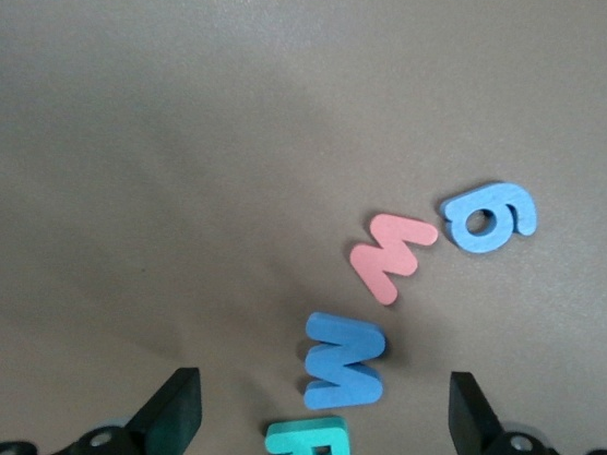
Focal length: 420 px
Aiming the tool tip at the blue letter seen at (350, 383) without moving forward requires 1.0 centimeters to the right and 0.2 centimeters up.
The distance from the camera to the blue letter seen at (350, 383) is 16.7 centimeters.
